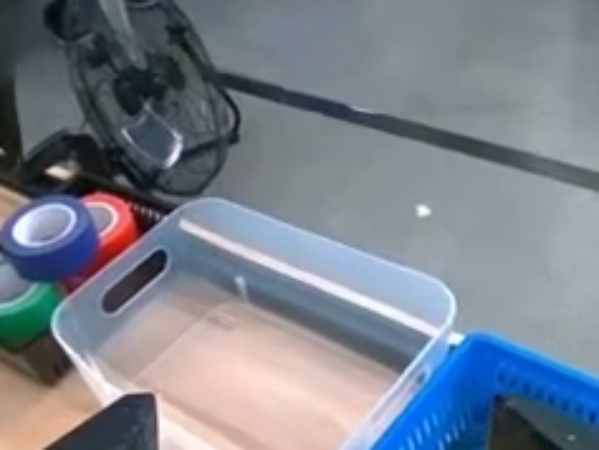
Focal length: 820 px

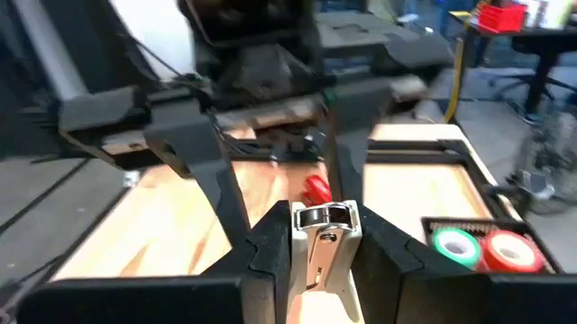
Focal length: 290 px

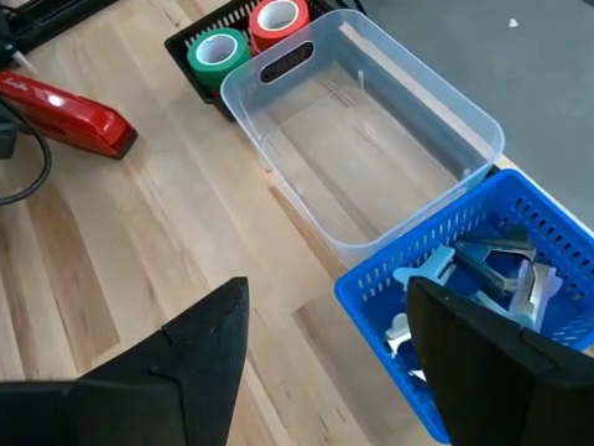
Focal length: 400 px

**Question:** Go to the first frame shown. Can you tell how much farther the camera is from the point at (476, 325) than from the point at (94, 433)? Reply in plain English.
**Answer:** That's about 1.60 m.

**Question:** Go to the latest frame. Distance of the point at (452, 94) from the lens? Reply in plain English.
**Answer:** Depth: 0.29 m.

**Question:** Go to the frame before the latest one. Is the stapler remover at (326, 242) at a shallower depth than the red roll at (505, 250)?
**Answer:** yes

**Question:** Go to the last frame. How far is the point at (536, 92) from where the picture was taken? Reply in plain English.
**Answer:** It's about 1.37 m away.

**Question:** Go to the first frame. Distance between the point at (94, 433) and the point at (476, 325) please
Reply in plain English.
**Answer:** Straight line: 1.66 m.

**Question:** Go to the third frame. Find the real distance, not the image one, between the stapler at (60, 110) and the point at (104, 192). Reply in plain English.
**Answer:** Close to 0.09 m.

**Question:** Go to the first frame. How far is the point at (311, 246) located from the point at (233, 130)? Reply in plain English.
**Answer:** Looks like 1.83 m.

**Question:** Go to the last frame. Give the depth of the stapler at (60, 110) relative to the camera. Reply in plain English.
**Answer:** The depth is 0.41 m.

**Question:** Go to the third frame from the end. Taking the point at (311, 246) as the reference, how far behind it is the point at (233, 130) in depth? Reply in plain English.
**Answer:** 1.79 m, approximately.

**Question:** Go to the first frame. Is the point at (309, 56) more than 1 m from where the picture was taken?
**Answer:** yes

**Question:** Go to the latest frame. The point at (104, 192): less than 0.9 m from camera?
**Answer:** yes

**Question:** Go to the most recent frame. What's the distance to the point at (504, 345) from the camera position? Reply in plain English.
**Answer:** That's 0.07 m.

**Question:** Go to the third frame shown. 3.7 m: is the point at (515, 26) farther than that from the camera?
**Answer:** no

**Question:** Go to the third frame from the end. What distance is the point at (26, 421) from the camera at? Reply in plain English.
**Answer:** Estimated at 0.50 m.

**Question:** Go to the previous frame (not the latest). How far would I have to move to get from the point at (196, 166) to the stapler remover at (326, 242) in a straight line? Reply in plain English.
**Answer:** Close to 0.07 m.

